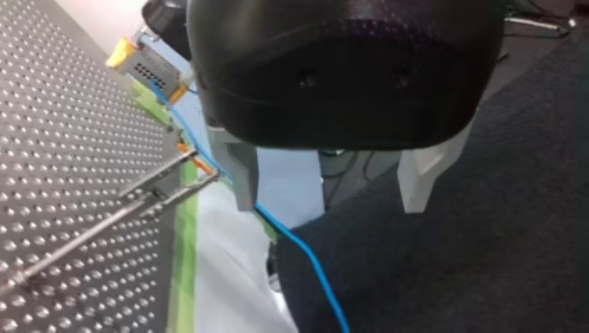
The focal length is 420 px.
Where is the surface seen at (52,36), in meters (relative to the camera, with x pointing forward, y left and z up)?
(0.542, 0.317, 0.183)

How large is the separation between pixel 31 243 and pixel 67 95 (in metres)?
0.231

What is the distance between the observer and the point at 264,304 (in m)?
0.737

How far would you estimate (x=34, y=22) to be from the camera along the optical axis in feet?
1.703

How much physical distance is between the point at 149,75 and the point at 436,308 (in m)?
0.617

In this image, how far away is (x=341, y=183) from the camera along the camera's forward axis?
4.105 feet

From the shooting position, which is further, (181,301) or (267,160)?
(267,160)

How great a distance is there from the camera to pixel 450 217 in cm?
79.1

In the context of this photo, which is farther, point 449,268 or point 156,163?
point 449,268

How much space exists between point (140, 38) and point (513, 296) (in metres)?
0.679

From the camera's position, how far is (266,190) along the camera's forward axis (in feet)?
3.268

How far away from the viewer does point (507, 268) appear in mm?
730

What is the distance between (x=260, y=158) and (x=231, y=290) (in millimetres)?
462

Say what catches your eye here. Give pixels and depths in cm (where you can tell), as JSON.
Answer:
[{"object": "blue cable", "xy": [318, 267]}, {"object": "connector", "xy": [156, 83], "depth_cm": 36.6}]

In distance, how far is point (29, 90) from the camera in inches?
17.28

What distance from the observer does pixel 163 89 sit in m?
0.369

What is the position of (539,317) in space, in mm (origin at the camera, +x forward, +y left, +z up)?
(675, -384, -219)

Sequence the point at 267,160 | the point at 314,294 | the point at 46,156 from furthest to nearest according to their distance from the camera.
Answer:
the point at 267,160
the point at 314,294
the point at 46,156
